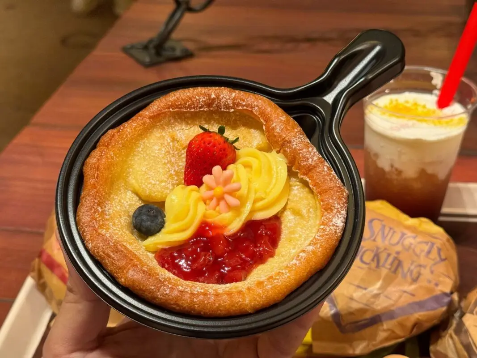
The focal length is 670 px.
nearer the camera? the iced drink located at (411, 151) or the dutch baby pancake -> The dutch baby pancake.
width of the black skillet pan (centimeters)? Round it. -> About 15 cm.
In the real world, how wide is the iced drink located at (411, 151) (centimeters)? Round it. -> About 9 cm.
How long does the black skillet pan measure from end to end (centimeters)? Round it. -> About 21 cm.
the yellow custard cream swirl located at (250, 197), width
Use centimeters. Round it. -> About 3 cm.
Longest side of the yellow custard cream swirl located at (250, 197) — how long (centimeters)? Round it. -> About 9 cm.
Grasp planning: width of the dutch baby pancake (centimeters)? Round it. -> About 14 cm.
